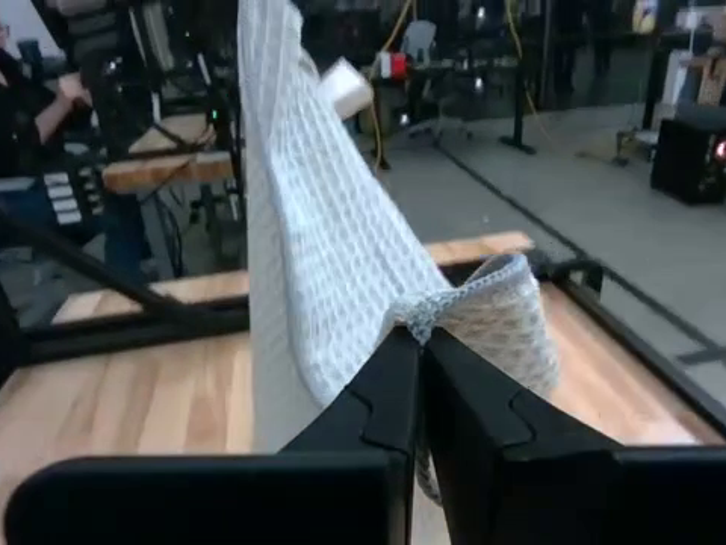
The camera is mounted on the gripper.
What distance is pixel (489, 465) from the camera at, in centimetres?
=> 6.3 centimetres
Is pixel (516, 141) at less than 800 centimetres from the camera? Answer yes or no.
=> yes
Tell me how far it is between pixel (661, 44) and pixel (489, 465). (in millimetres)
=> 4649 millimetres
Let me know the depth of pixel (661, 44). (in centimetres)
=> 369.1 centimetres
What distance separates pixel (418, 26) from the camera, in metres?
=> 4.174 metres
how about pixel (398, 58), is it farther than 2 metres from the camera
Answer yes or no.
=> yes
